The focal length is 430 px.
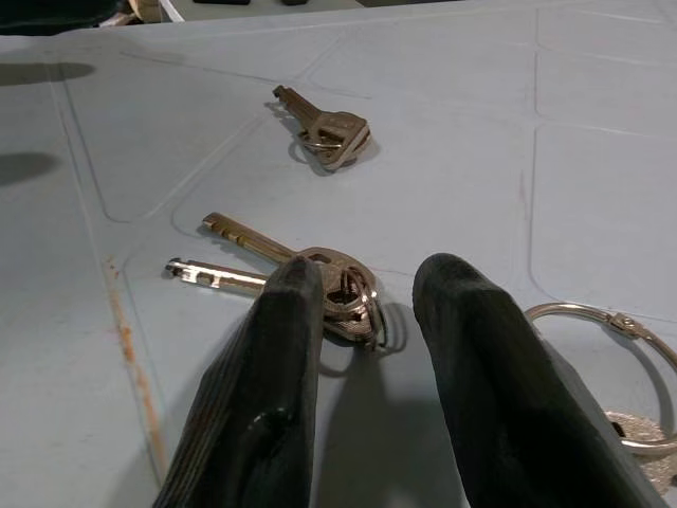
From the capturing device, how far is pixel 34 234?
12.5cm

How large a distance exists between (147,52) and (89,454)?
0.653ft

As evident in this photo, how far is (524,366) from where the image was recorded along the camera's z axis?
0.06m

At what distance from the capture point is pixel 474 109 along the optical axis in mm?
194

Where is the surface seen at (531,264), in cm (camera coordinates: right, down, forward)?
(5.7, 0.4, 12.7)

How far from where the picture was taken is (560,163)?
0.553 ft

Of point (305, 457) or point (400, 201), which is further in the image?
point (400, 201)

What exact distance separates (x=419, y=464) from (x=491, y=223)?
0.08 m

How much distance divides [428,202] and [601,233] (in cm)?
5.7

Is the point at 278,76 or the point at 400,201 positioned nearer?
the point at 400,201

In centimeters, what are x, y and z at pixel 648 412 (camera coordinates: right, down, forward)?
(7.0, 3.7, 9.8)

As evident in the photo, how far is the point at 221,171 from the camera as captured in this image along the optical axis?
152 mm

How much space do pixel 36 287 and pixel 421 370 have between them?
101 millimetres

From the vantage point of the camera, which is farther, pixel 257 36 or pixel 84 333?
pixel 257 36

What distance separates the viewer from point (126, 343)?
0.10 meters

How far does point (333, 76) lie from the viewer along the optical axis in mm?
204

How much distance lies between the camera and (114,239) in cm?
12.6

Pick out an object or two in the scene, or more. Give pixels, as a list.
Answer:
- loose ring (603, 350)
